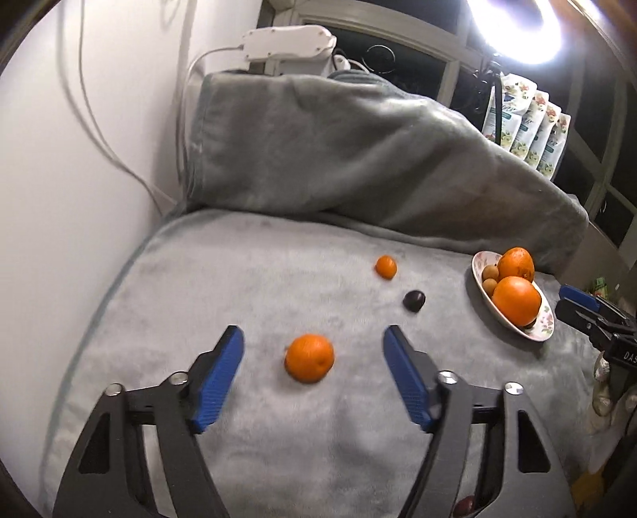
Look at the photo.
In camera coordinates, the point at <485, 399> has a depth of 6.2 cm.
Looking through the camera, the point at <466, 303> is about 27.4 cm away.
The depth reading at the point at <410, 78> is 104.1 cm.
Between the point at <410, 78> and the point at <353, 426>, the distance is 159.1 cm.
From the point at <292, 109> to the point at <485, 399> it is 31.9 cm.
